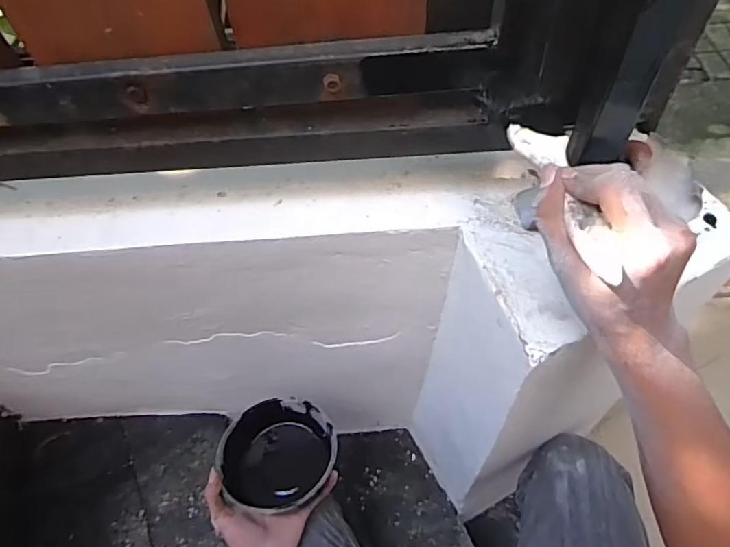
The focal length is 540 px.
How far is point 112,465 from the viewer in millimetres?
864

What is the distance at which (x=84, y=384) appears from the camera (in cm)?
87.6

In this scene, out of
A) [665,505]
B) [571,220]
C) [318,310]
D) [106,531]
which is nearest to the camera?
[571,220]

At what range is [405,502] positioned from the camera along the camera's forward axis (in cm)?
96.3

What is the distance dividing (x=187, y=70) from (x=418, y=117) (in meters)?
0.184

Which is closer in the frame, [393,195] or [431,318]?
[393,195]

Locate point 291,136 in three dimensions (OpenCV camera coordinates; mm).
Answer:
(-62, -116, 456)

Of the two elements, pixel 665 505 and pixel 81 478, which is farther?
pixel 81 478

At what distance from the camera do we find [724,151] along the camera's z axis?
2.111 meters

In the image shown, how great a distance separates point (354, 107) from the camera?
1.478 feet

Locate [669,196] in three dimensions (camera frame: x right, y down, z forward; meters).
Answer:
(0.284, -0.072, 0.503)

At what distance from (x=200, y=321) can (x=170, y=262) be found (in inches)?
6.07

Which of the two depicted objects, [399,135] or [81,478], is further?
[81,478]

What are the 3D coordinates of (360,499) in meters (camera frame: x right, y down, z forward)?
(-0.008, 0.407, 0.971)

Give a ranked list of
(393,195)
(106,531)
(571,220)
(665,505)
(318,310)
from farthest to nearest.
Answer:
1. (106,531)
2. (318,310)
3. (393,195)
4. (665,505)
5. (571,220)

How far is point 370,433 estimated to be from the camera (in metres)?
1.038

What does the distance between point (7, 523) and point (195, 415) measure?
0.284 m

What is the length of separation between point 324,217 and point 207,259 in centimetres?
12.3

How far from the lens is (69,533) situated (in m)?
0.803

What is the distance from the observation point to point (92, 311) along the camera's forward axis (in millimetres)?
650

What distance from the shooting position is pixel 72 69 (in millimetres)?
400

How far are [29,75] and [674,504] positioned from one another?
55.5cm

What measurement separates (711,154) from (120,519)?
7.526 feet
